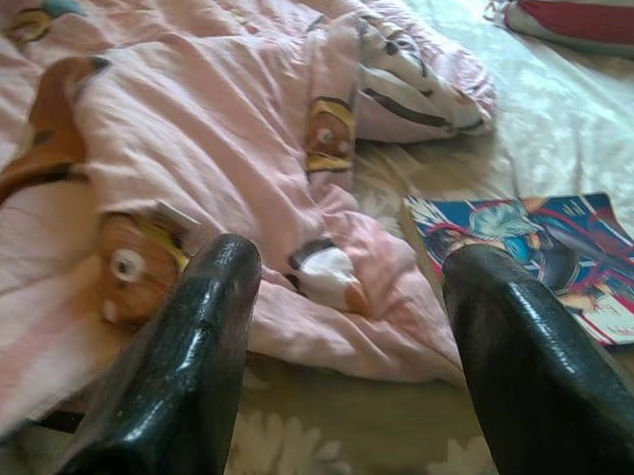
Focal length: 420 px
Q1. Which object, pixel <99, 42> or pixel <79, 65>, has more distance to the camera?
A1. Pixel <99, 42> is the more distant one.

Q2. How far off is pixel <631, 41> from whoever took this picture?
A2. Maybe 854 mm.

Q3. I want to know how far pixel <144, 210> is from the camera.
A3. Maybe 182 mm.

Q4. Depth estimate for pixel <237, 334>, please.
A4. Roughly 82 mm from the viewpoint.

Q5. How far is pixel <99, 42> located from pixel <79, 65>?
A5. Looks like 237 mm.

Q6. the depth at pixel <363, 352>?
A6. The depth is 234 mm.

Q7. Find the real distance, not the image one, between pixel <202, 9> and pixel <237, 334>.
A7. Looks like 609 mm.

